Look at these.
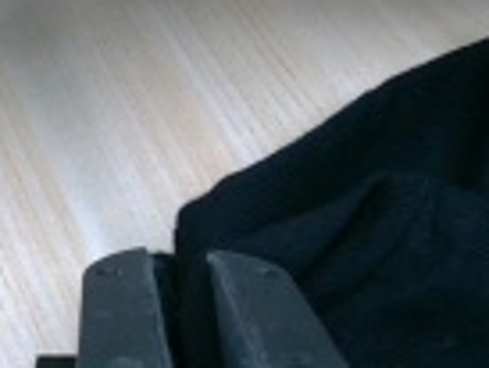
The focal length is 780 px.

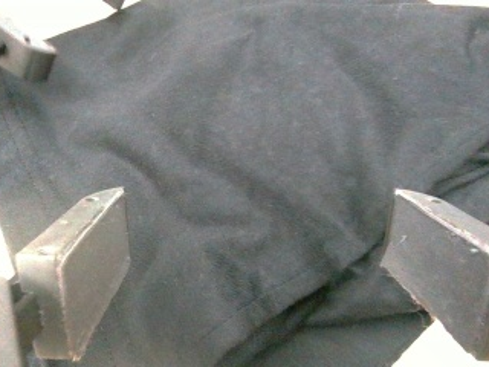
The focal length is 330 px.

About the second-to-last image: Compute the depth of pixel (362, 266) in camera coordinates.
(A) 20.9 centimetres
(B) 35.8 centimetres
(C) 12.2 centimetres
C
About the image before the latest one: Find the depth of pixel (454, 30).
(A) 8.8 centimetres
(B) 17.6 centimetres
B
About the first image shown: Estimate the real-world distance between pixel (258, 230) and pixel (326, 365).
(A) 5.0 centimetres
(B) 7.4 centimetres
A
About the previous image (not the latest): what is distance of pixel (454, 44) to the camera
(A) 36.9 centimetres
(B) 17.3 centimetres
B
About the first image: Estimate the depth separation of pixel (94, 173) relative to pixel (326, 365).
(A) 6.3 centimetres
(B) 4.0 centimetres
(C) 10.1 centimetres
A
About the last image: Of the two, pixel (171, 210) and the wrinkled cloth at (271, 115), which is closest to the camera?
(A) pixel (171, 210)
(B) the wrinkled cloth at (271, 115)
A
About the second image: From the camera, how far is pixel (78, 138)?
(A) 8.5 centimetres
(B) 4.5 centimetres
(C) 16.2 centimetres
C
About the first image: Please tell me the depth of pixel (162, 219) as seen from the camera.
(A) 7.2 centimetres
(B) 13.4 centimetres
B
